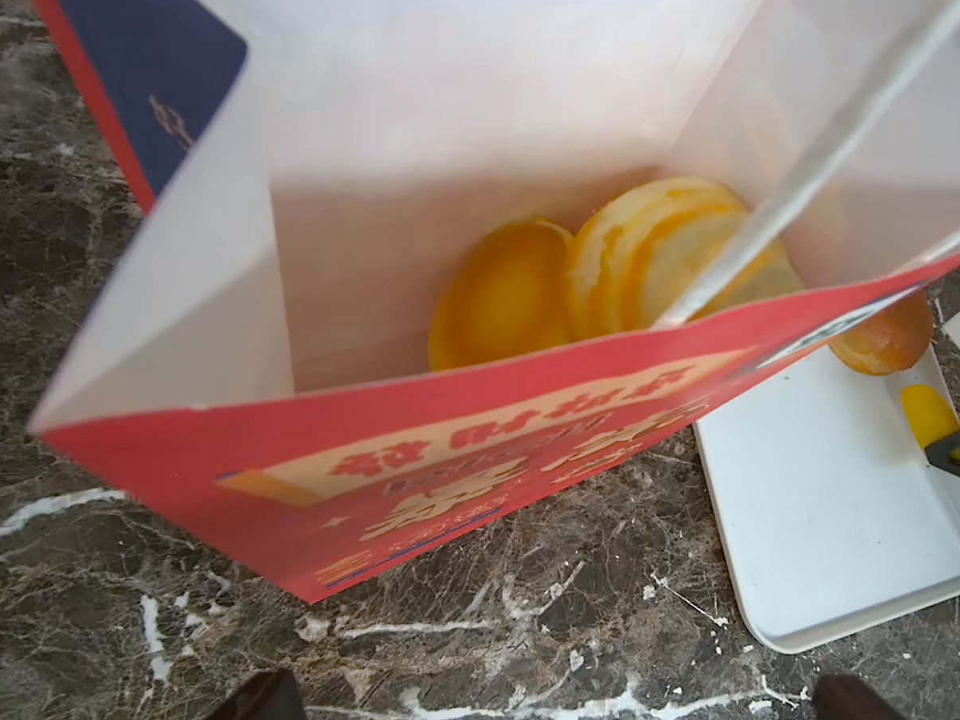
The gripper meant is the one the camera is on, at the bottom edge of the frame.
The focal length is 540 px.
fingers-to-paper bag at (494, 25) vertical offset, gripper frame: up 10.5 centimeters
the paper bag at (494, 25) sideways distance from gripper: left 1.6 centimeters
